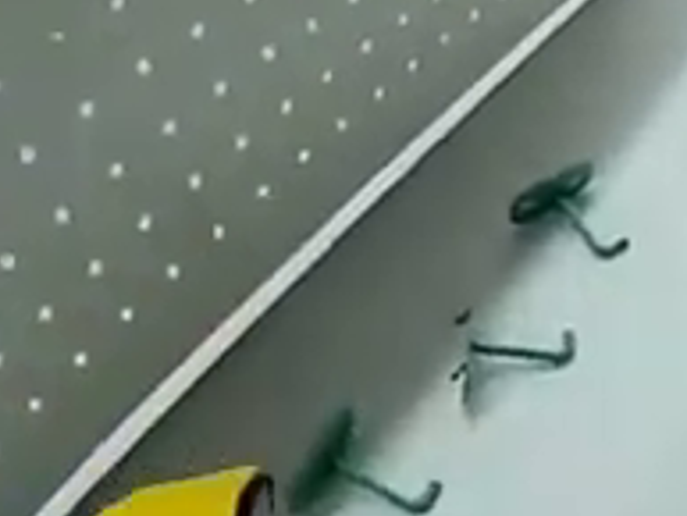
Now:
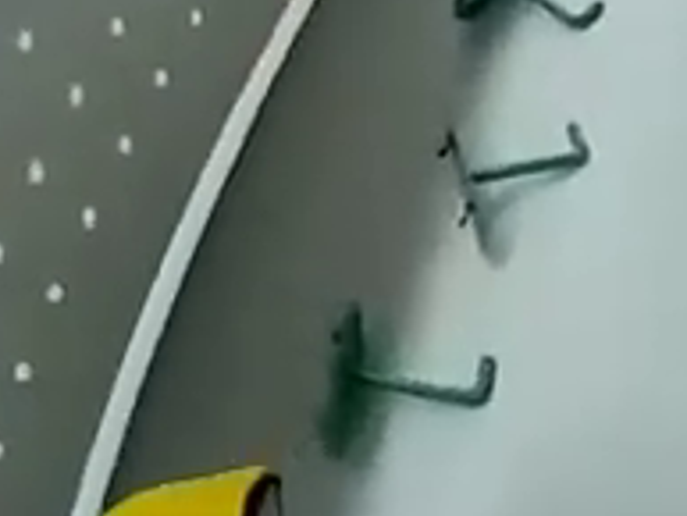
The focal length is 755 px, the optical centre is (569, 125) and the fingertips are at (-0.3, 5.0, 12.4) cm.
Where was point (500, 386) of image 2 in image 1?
[441, 505]
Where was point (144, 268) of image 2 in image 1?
[158, 369]
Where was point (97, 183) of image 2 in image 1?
[142, 292]
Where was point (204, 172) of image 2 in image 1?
[234, 314]
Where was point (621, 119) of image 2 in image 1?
[620, 333]
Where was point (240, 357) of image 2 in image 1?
[244, 427]
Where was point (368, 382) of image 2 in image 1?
[341, 472]
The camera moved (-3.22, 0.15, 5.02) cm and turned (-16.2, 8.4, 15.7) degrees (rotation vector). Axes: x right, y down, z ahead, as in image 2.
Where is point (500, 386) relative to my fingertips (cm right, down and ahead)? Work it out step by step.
Match in image 1: (441, 505)
Lens distortion: large, but it has little effect on this depth
With the camera's turn undone = (441, 505) rotated by (16.2, -8.4, -15.7) degrees = (416, 306)
Shift in x = 416 - 500 = -84 px
Pixels from centre = 416 - 569 = -153 px
Depth = (focal length * move right - pixels from centre * move ahead) / shift = (755 * (-3.22) - (-153) * 5.02) / (-84) = (-2431.1 - (-768.06)) / (-84) = -1663.04 / (-84) = 19.8 cm
Right of the camera ~ -1.9 cm
Down from the camera ~ 7.2 cm
From the fingertips = (right, down, depth) - fingertips = (-1.9, 7.2, 19.8) - (-0.3, 5.0, 12.4) = (-1.6, 2.2, 7.4) cm
If I closed now, would that point be between the fingertips? no
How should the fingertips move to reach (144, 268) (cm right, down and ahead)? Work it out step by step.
Match in image 1: (158, 369)
Lens distortion: too large to triangulate
Depth by eye ~ 21.8 cm
Right of the camera ~ -14.1 cm
Down from the camera ~ 4.7 cm
From the fingertips = (right, down, depth) - fingertips = (-14.1, 4.7, 21.8) - (-0.3, 5.0, 12.4) = (-13.8, -0.3, 9.4) cm
If I closed now, would that point be between the fingertips? no
